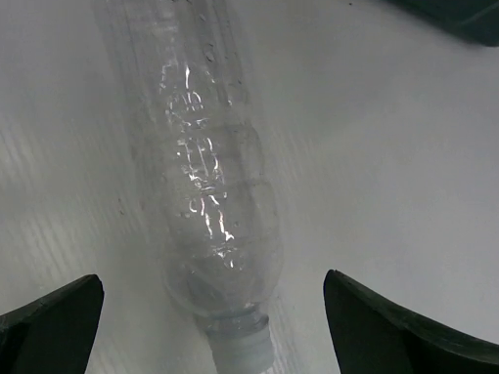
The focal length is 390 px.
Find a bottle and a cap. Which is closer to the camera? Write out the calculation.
Bottle: at (211, 217), depth ≈ 18.2 cm
Cap: at (242, 356), depth ≈ 22.6 cm
Comparison: 18.2 < 22.6
Closer to the camera: bottle
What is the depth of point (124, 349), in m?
0.22
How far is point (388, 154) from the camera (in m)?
0.24
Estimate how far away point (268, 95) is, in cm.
23.2
